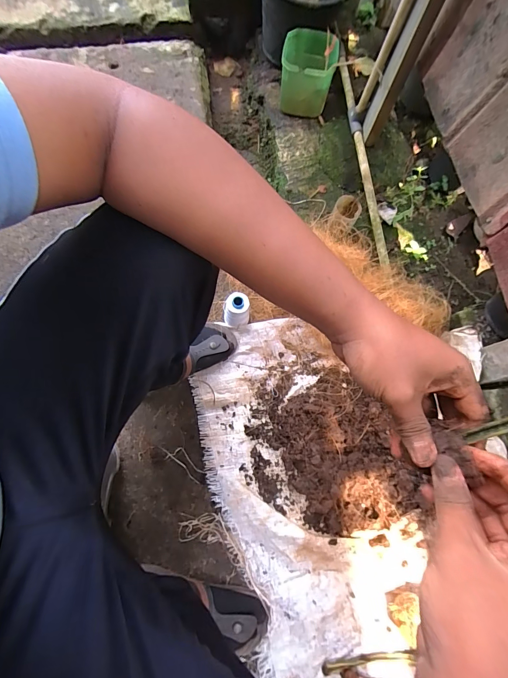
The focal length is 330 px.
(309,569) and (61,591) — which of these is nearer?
(61,591)

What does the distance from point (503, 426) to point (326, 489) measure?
0.472 meters

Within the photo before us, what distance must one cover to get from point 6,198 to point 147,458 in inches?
23.17

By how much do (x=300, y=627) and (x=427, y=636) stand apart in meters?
0.553

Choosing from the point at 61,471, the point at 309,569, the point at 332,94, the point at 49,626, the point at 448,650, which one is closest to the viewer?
the point at 448,650

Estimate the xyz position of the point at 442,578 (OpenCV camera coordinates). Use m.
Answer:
(0.110, 0.139, 0.197)

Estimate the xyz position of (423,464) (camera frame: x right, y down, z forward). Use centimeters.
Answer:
(12.6, 9.3, 24.9)

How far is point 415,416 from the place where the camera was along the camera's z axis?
257 mm

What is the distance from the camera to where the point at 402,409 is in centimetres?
25.4

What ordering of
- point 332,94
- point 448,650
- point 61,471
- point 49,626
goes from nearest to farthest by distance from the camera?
point 448,650
point 49,626
point 61,471
point 332,94

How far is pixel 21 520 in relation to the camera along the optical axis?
34.5cm

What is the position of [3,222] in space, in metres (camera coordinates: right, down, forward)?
(-0.173, -0.081, 0.222)

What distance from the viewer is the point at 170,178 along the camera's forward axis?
23.4 cm

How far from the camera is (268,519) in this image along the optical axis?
650 mm

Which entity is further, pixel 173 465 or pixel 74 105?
pixel 173 465

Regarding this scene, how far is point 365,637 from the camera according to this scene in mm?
624

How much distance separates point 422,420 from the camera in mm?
259

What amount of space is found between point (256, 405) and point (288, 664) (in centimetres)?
45.6

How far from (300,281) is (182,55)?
3.940ft

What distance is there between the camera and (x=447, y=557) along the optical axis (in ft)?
0.662

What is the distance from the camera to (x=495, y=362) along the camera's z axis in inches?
27.04

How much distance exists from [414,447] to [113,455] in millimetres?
580

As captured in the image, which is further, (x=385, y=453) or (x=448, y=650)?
(x=385, y=453)
